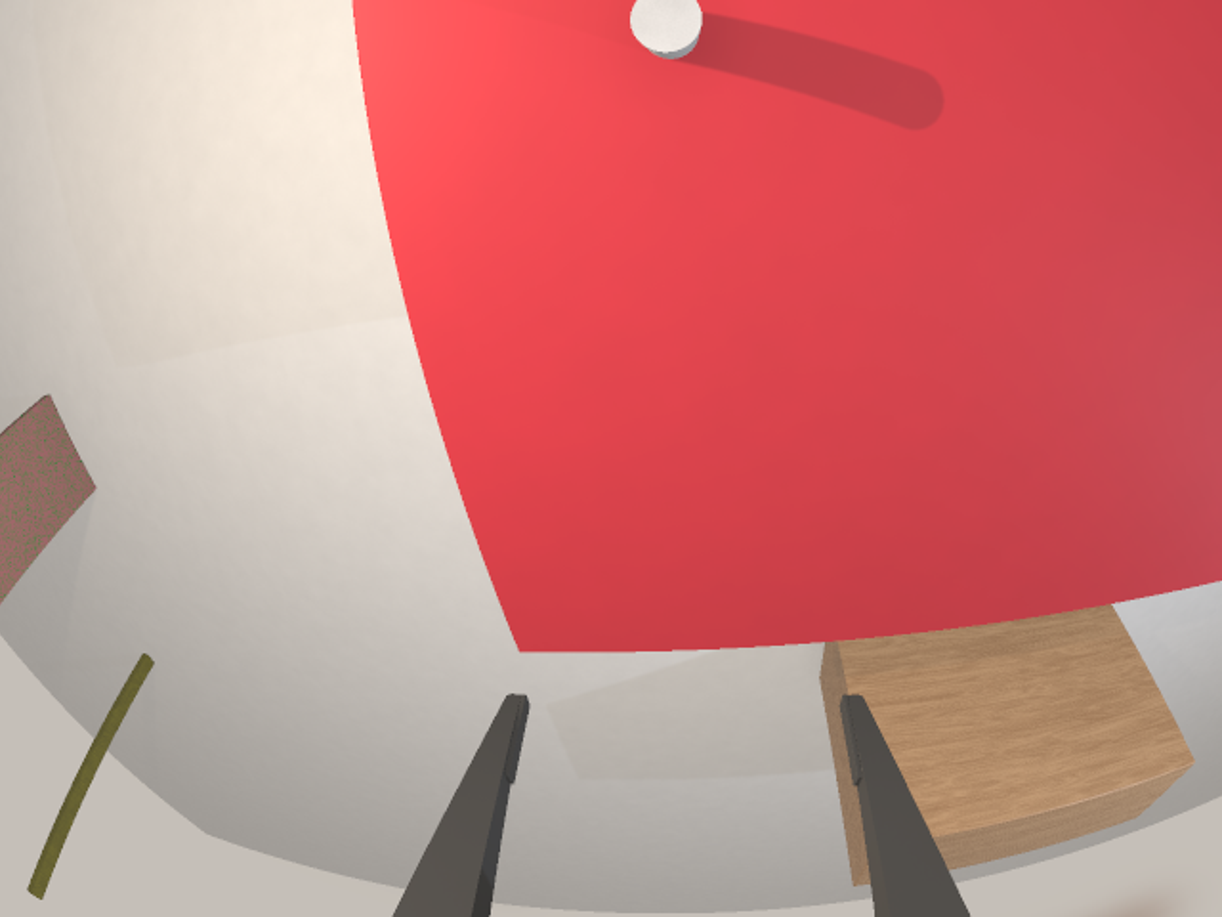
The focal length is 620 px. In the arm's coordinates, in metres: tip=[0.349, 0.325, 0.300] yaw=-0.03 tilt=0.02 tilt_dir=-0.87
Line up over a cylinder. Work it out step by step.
Cylinder: pixel (667, 25)
Where the gripper would land: (685, 263)
Error right in the picture ~ -0.007 m
Error up in the picture ~ 0.139 m
Picture right, in the arm's axes = (cos(yaw), sin(yaw)) = (cos(-0.03), sin(-0.03)) = (1.000, -0.030)
Picture up, in the arm's axes = (-sin(yaw), cos(yaw)) = (0.030, 1.000)
Move = error right * picture right + error up * picture up = -0.007 * (1.000, -0.030) + 0.139 * (0.030, 1.000) = (-0.003, 0.139) m
New position = tip + move = (0.349, 0.325) + (-0.003, 0.139) = (0.346, 0.464) m
Distance to move = sqrt((-0.003)**2 + 0.139**2) = 0.139 m
Lined up before moving (within 0.02 m)? 0.139 >= 0.02, so no
